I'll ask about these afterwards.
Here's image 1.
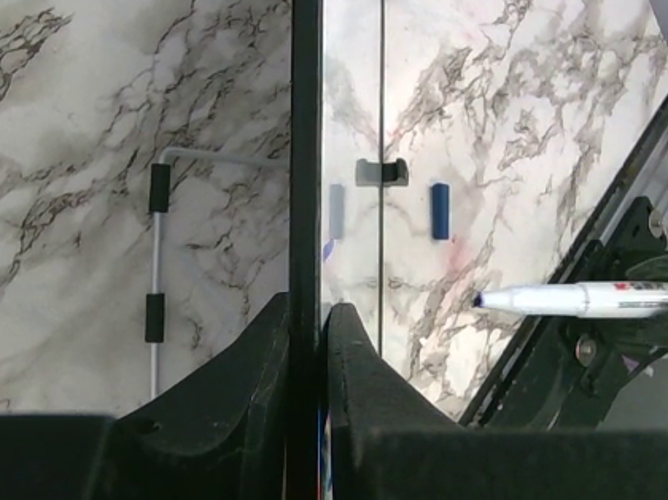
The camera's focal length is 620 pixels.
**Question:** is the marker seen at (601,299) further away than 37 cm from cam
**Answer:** No

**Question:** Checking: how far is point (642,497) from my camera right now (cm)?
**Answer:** 3.2 cm

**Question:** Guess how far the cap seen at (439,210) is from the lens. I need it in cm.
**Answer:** 46.4 cm

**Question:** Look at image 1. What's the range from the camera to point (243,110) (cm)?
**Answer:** 37.2 cm

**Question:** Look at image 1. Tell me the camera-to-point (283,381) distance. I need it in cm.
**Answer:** 10.9 cm

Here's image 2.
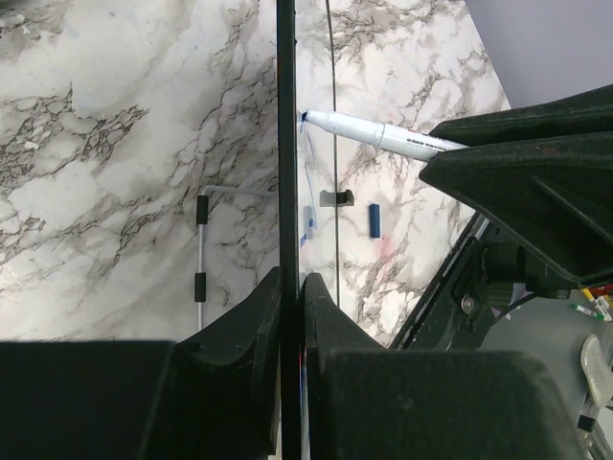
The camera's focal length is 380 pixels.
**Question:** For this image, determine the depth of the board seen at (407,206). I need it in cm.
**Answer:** 50.6 cm

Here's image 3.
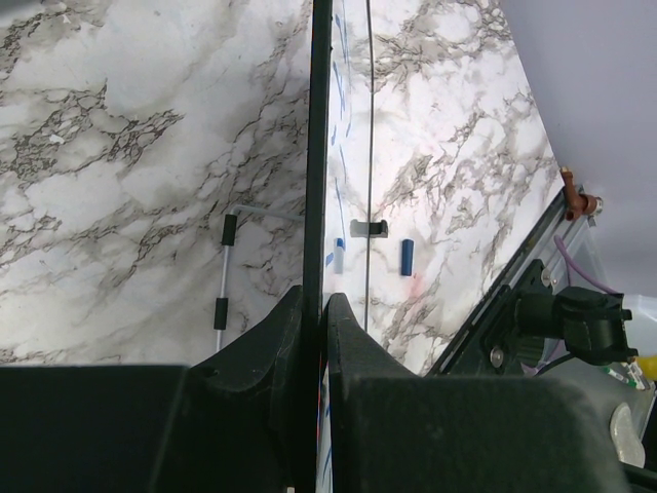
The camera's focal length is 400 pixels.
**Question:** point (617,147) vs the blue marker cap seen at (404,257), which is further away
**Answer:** Point (617,147)

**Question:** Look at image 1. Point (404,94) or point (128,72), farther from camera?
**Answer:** Point (404,94)

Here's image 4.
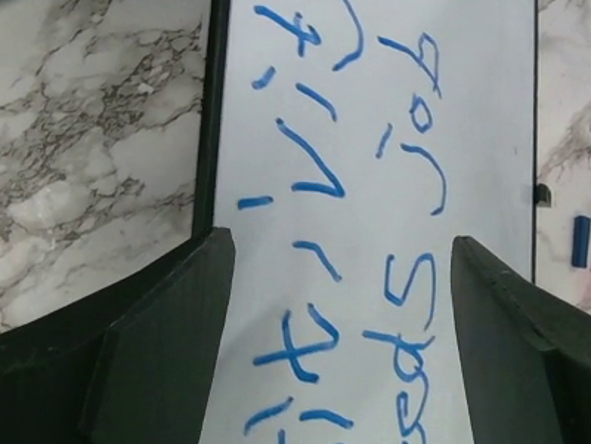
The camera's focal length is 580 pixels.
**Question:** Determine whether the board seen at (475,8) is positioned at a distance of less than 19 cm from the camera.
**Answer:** No

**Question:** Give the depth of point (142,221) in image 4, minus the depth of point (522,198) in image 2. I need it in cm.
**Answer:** 20.7 cm

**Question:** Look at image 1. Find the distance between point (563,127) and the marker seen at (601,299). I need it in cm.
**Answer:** 43.9 cm

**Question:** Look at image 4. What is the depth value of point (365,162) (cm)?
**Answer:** 24.4 cm

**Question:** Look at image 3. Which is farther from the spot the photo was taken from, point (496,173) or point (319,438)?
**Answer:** Point (496,173)

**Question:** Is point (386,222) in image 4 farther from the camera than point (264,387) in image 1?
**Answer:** Yes

